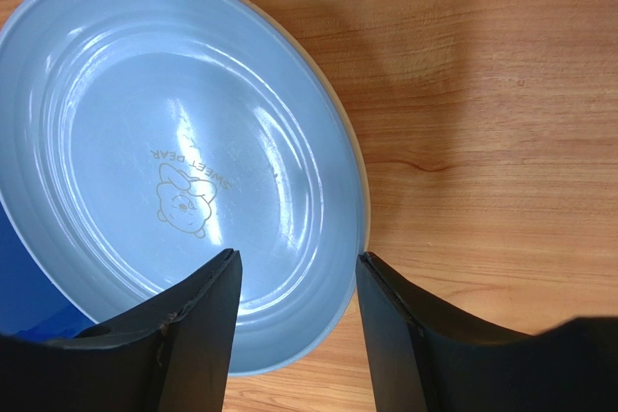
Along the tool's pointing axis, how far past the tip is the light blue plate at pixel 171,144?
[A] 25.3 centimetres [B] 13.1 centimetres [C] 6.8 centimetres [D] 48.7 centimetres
C
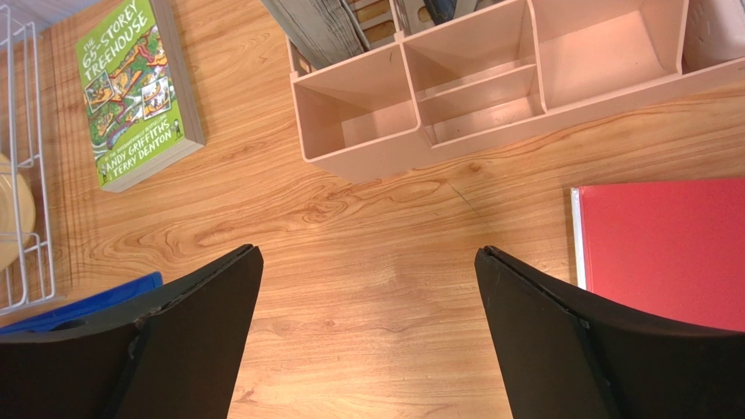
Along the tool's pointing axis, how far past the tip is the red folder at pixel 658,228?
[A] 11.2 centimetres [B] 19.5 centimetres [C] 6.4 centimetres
C
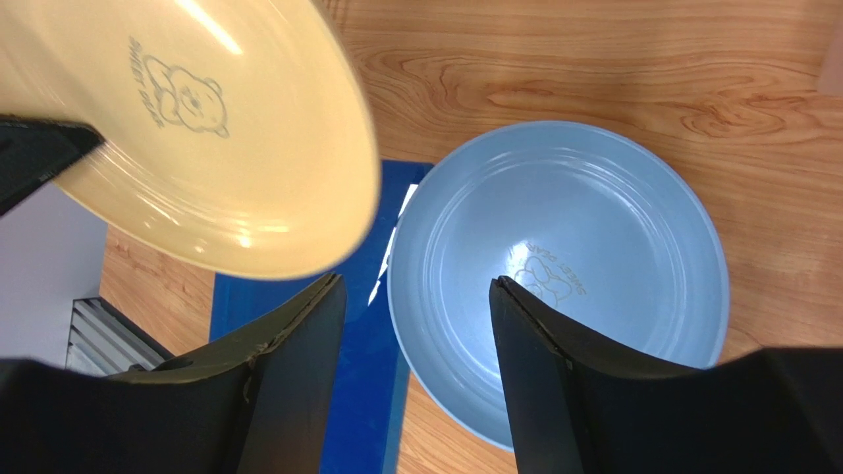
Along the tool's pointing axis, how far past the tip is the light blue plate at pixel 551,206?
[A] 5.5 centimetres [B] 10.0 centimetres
B
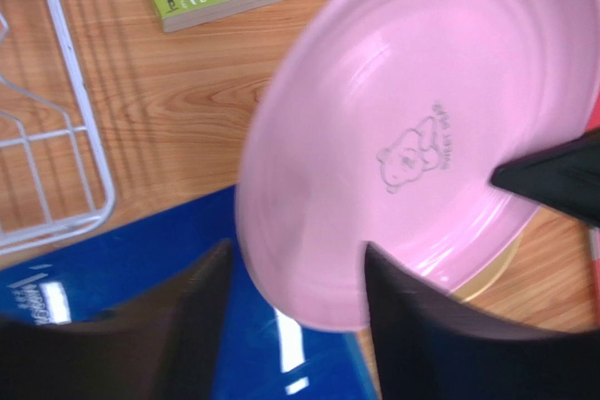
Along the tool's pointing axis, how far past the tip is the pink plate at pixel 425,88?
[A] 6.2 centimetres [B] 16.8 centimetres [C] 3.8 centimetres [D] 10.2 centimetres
A
